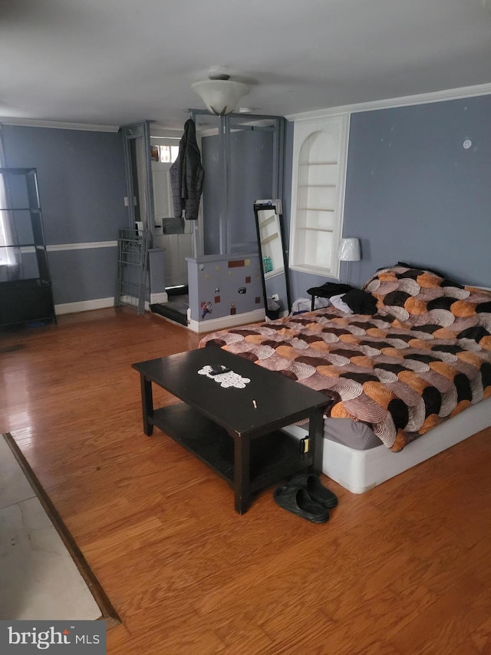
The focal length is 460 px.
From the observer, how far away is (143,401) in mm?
2869

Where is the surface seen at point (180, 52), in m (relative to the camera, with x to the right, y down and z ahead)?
(-0.35, -1.47, 2.49)

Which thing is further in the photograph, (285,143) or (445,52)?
(285,143)

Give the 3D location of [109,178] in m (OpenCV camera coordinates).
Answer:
(-1.68, -1.84, 5.74)

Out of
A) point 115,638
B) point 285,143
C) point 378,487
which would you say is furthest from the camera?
point 285,143

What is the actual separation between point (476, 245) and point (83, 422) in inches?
125

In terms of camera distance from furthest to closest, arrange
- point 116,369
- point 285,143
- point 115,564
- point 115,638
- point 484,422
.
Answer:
1. point 285,143
2. point 116,369
3. point 484,422
4. point 115,564
5. point 115,638

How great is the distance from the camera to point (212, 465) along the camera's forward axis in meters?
2.35

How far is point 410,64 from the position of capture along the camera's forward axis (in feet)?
9.07

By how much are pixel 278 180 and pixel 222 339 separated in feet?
8.39

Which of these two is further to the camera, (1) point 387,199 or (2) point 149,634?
(1) point 387,199

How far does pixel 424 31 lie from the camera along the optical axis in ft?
7.19

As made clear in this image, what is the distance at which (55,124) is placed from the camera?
17.0 feet

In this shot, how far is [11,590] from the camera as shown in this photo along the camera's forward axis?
70.4 inches

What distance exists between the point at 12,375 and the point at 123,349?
1.00 metres

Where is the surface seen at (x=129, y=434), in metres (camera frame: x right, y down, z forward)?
(-0.74, 0.68, 2.97)

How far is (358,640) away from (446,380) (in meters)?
1.49

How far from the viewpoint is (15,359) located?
4.24 meters

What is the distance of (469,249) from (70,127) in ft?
14.6

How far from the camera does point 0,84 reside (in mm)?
3271

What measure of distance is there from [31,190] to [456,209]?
14.1 ft

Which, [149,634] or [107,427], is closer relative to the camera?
[149,634]

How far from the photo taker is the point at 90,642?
160 cm
